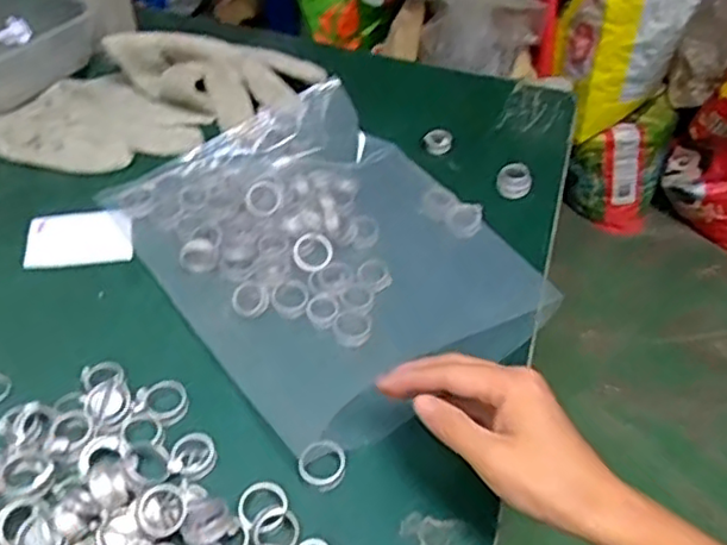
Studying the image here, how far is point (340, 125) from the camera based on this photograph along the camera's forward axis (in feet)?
2.09

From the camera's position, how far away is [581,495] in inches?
13.50

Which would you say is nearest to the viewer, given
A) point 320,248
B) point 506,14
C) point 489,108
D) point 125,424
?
point 125,424

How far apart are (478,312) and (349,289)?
0.318ft

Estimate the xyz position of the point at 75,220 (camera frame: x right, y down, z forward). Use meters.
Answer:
(-0.219, -0.040, 0.573)

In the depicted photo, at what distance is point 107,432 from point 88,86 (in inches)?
14.32

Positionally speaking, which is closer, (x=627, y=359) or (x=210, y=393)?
(x=210, y=393)

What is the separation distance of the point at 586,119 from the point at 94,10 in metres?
1.16

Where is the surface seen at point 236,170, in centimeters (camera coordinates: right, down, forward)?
(-10.4, -8.3, 60.5)

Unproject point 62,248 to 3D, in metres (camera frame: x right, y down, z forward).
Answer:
(-0.221, -0.018, 0.555)

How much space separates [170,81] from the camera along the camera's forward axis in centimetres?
65.7

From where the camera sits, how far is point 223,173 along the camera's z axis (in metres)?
0.60

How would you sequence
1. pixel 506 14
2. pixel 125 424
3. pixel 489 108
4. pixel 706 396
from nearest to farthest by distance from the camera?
pixel 125 424 → pixel 489 108 → pixel 706 396 → pixel 506 14

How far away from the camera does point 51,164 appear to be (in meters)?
0.62

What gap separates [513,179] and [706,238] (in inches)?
50.95

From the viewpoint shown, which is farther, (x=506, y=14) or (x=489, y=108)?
(x=506, y=14)

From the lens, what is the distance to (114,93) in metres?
0.68

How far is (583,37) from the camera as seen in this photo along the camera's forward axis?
1.50 meters

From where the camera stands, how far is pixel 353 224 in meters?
0.56

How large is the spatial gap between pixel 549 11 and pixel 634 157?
38.4 cm

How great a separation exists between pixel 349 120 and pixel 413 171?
8.3 cm

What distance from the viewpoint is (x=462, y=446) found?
1.195 feet

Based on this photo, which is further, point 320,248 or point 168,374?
point 320,248
